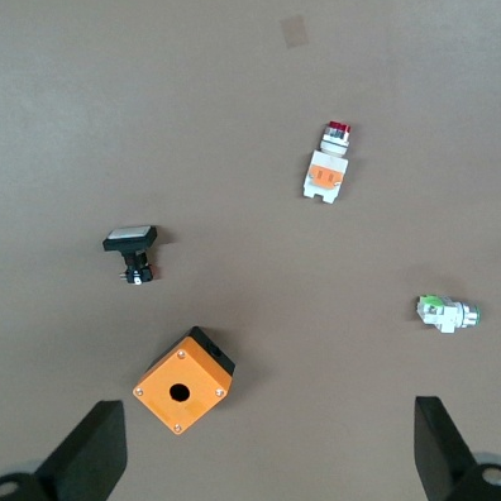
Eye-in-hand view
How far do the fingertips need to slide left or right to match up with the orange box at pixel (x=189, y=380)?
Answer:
11.1 cm left
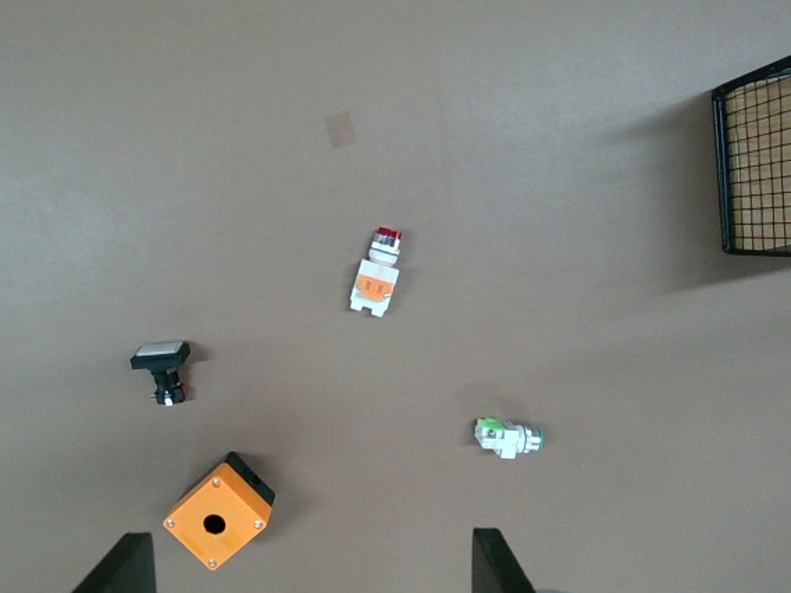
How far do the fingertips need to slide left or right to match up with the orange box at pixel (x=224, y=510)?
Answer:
11.1 cm left
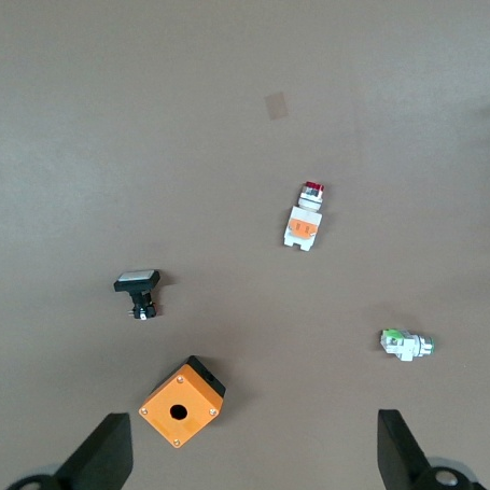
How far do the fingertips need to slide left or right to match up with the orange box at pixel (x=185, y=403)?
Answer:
11.1 cm left
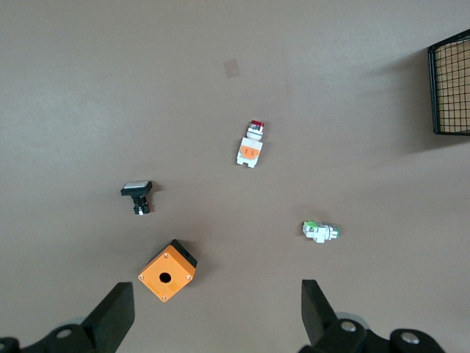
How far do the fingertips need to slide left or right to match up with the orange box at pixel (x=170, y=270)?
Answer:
11.1 cm left
